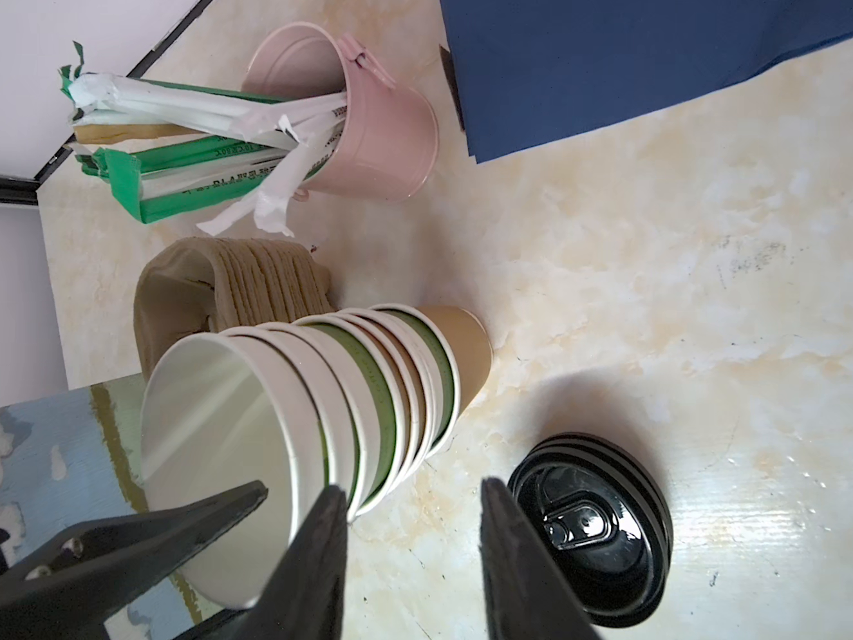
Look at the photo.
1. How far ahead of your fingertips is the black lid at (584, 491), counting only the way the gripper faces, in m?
Approx. 0.117 m.
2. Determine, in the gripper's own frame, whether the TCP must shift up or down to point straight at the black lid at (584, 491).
Down.
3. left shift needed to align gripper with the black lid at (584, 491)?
No.
